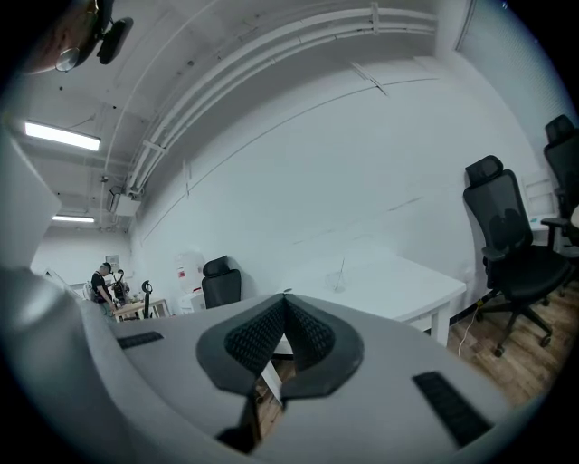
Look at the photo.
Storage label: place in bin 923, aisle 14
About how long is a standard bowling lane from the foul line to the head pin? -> About 18 metres (60 feet).
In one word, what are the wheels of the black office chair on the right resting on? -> Floor
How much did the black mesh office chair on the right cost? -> I can't tell its price.
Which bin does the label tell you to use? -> The label says to use bin 923.
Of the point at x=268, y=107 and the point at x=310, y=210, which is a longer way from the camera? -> point at x=268, y=107
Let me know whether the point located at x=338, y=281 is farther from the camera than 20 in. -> yes
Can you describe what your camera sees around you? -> I see a bright room with white walls, exposed pipes overhead and long ceiling lights. There is a white table ahead with black office chairs nearby, and a person in dark clothes is in the background on the left. My dark gripper fingers are at the bottom of the view.
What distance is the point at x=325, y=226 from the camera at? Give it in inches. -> 38.2
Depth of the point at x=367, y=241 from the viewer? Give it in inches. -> 33.9
